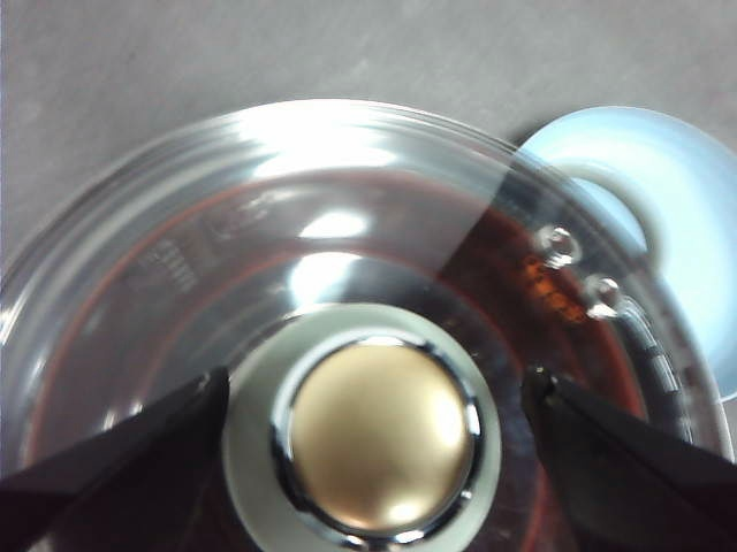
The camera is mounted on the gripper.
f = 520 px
Is the distance from the camera to pixel (92, 416) smaller than the distance from the camera to pixel (506, 43)? True or false?
true
Tell me the distance between the camera and pixel (174, 380).
roughly 21.7 cm
Is the camera closer to pixel (182, 259) than to pixel (36, 275)? True or false?
false
